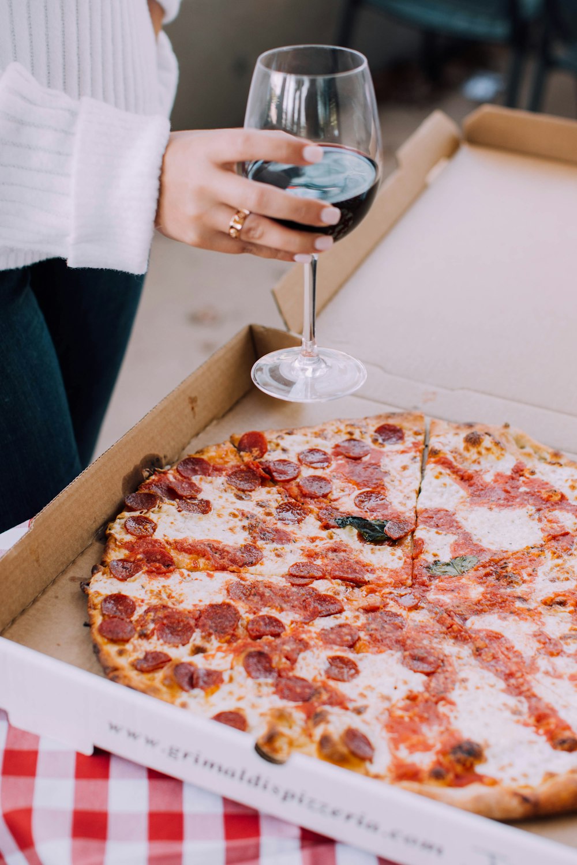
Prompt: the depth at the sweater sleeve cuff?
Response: 76 centimetres

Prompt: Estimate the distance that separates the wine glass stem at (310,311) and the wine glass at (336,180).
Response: 12 centimetres

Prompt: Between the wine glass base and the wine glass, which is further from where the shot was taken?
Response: The wine glass base

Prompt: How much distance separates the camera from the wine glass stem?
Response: 83 centimetres

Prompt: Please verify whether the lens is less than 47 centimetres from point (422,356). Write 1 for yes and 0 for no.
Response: 0

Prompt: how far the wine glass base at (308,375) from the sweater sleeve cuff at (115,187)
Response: 18 centimetres

